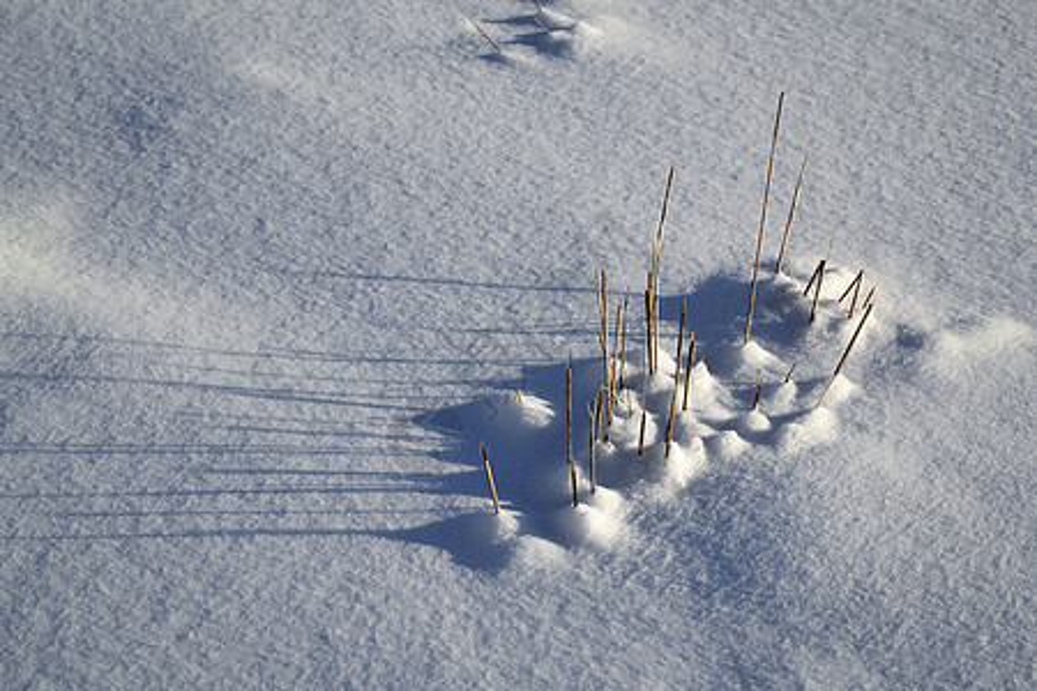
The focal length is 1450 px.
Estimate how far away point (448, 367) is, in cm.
145.7
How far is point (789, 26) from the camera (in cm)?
188.0
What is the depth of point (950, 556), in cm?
128.9
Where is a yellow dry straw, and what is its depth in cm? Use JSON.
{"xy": [763, 222], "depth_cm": 149.8}
